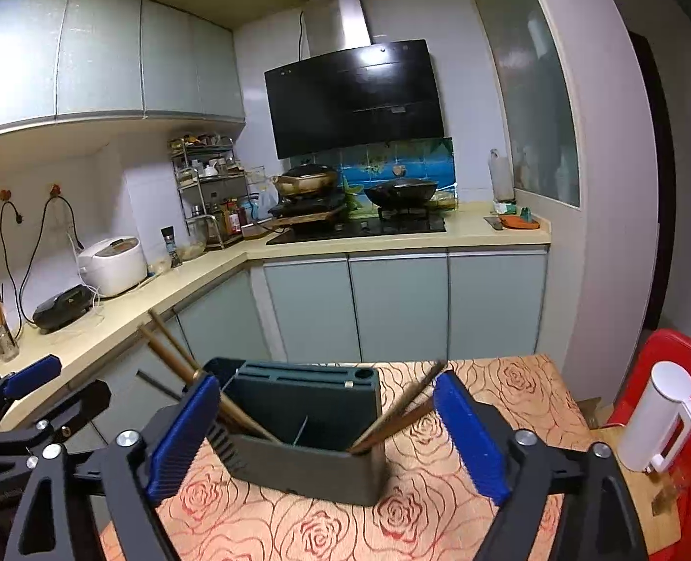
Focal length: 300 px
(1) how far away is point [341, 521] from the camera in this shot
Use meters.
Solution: 0.268 m
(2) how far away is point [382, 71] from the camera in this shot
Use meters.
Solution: 1.192 m
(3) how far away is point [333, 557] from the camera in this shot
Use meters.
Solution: 0.222 m
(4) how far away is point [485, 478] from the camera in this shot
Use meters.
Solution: 0.067 m
